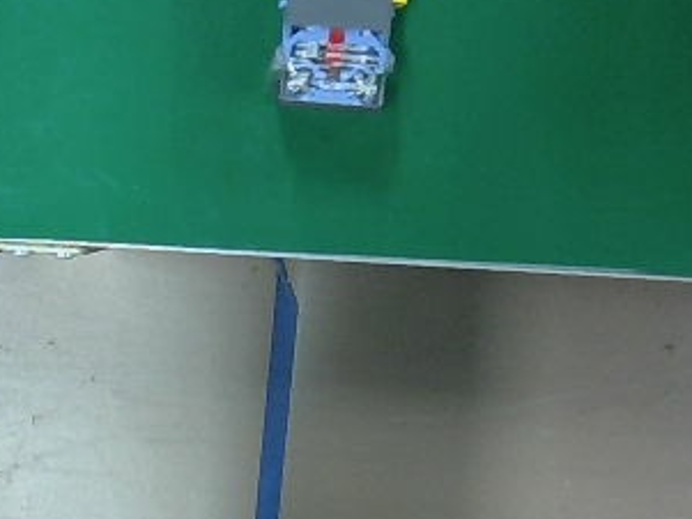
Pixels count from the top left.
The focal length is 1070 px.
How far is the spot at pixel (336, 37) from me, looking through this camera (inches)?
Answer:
13.9 inches
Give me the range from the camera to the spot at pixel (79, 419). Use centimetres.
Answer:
43.5 centimetres
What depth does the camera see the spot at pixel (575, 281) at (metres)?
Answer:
0.456 metres
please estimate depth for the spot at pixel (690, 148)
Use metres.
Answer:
0.385 metres
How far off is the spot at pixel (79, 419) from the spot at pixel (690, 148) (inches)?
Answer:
10.1 inches
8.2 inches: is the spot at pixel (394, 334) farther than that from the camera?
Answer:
yes
